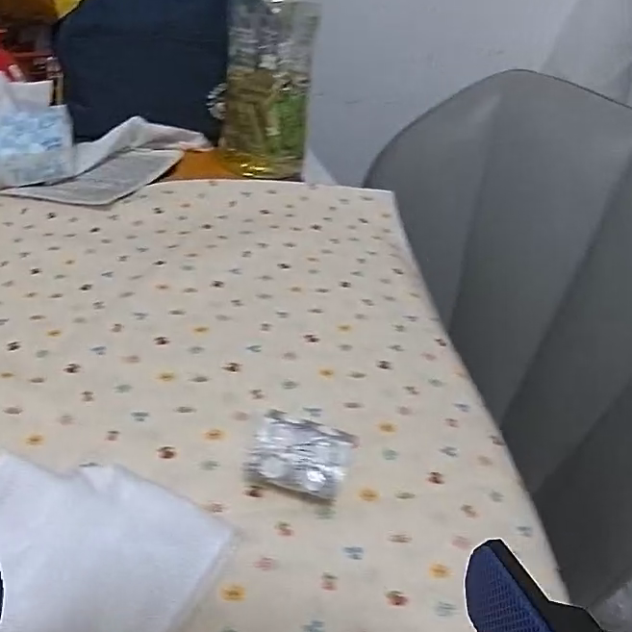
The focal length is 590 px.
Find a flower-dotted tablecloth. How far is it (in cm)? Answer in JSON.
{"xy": [134, 306], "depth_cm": 37.3}
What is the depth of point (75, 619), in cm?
21.0
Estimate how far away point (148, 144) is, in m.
0.59
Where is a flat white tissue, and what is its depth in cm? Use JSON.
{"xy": [100, 571], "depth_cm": 22.1}
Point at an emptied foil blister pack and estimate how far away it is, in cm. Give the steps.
Position in the image: (295, 454)
Opposite edges: (253, 446), (345, 469)
Span in pixels = sqrt((345 - 253)**2 + (469 - 446)**2) = 95 px
True span ~ 4.1 cm
Depth = focal length * true span / span in pixels = 590 * 4.1 / 95 = 25.5 cm
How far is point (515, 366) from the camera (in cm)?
59.3
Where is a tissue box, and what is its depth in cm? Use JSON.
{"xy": [1, 139], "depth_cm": 48.6}
